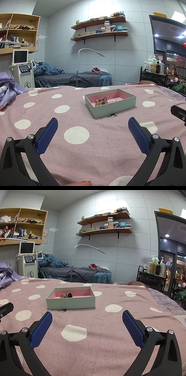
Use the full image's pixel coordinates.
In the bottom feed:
Compute the depth of the point at [75, 236] in camera coordinates. Give it in m.
It's about 2.03 meters away.
What's the depth of the point at [137, 293] in this frame, in m?
About 0.46 meters.
From where this photo was taken, how far away is the point at [50, 230], in m?
It's 2.47 meters away.
how far is it the point at [36, 261] to the point at [111, 217]
Give it in m.
Looks like 1.63 meters.
What is the distance between the camera and the point at [80, 236], in m?
Roughly 1.88 meters.
ok so the point at [111, 217] and the point at [36, 261], which one is further away from the camera in this shot
The point at [36, 261], by depth.
